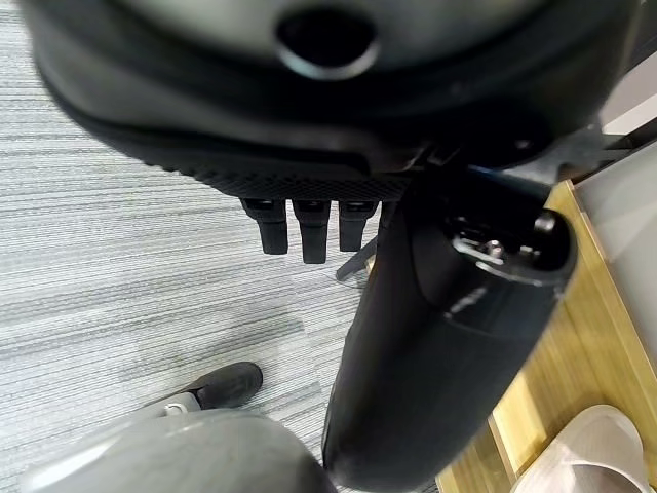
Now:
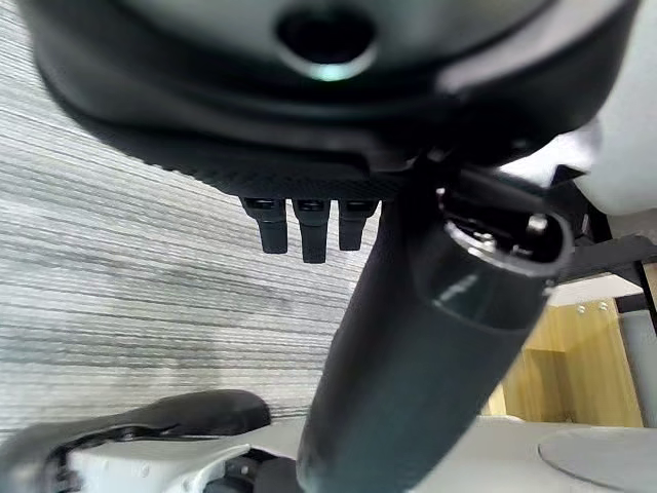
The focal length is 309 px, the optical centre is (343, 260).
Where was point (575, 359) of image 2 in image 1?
hidden
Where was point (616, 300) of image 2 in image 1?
hidden
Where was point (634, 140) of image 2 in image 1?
hidden
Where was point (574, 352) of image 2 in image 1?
hidden
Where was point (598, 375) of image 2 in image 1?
hidden
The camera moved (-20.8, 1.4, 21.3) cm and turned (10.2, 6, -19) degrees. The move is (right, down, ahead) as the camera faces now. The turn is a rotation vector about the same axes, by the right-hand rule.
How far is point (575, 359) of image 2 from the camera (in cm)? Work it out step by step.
In image 1: hidden, so can't triangulate
Depth by eye ≈ 47.6 cm
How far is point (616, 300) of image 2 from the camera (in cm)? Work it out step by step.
In image 1: hidden, so can't triangulate
Depth by eye ≈ 46.4 cm
